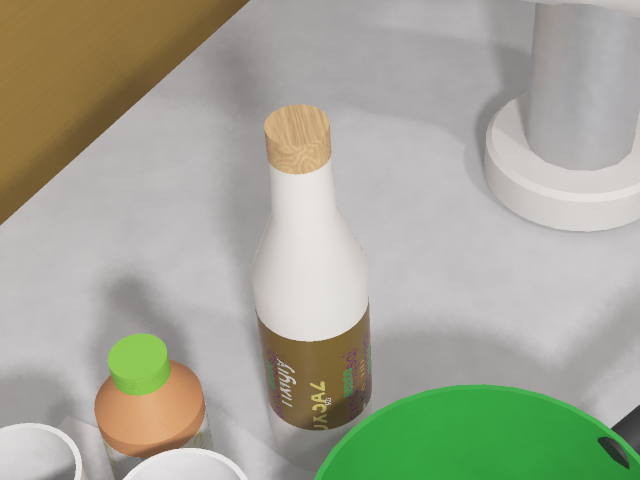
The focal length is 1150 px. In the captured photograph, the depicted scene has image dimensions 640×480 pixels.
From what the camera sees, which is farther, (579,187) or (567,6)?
(579,187)

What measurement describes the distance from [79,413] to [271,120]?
0.884ft

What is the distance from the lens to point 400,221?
811 mm

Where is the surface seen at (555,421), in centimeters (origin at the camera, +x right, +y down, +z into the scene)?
(11.8, 9.1, 57.8)

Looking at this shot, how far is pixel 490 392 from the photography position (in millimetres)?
580

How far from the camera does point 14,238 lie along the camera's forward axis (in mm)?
820

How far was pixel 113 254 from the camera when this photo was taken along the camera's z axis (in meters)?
0.803

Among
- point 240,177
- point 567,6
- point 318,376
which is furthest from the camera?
point 240,177

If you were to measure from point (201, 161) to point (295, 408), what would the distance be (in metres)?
0.297

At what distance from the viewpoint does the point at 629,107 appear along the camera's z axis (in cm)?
75.9

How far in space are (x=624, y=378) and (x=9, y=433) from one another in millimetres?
362

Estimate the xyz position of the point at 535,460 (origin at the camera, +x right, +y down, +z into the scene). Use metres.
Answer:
(0.114, 0.116, 0.606)

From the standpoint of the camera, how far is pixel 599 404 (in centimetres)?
68.7

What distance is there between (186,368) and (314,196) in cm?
13.5

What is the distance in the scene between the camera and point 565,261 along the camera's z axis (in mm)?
774

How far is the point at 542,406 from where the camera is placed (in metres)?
0.576

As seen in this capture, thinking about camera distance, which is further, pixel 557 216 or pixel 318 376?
pixel 557 216
